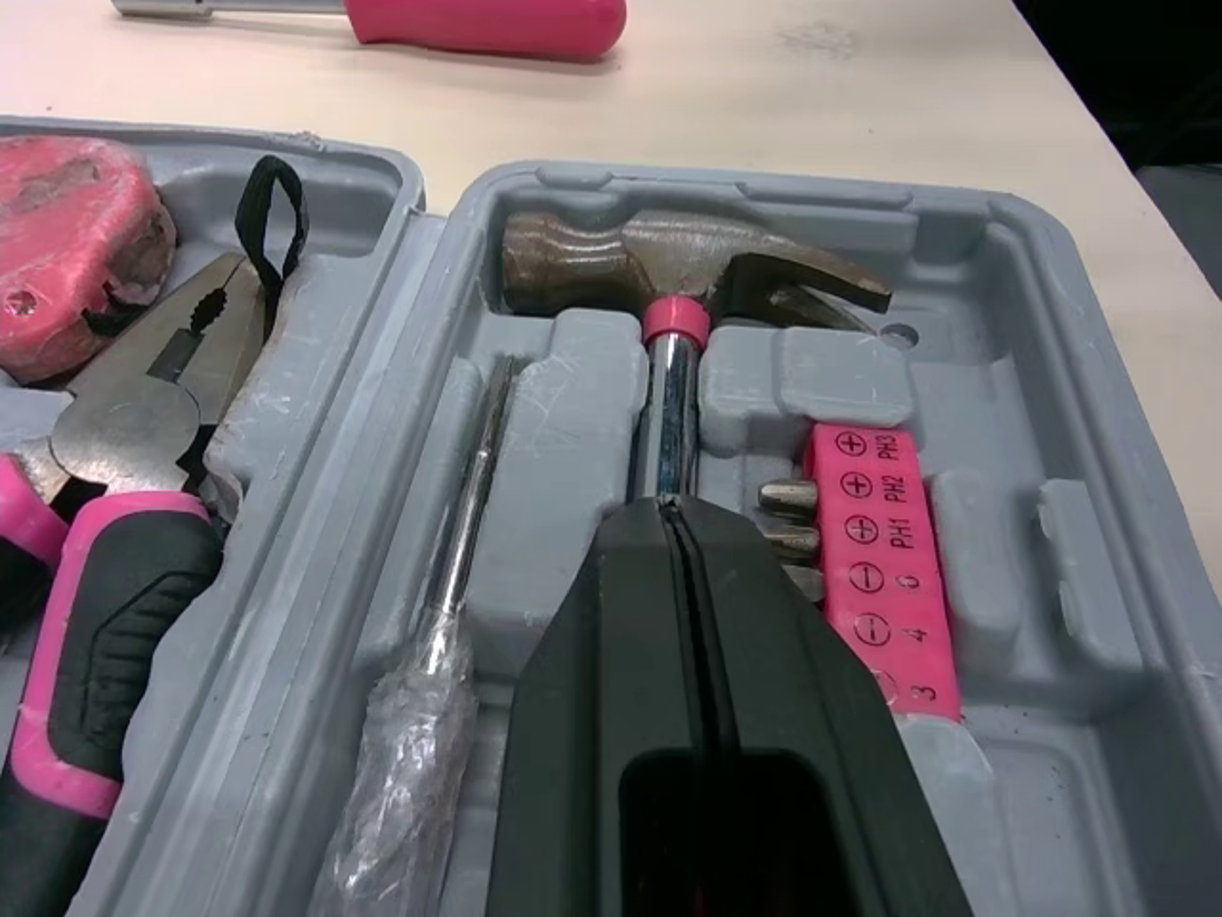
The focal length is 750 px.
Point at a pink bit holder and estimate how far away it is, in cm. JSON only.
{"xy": [869, 554], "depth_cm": 10.4}
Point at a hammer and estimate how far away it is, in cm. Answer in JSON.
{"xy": [669, 270], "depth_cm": 14.0}
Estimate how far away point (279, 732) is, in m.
0.089
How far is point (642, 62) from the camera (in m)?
0.223
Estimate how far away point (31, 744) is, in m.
0.088
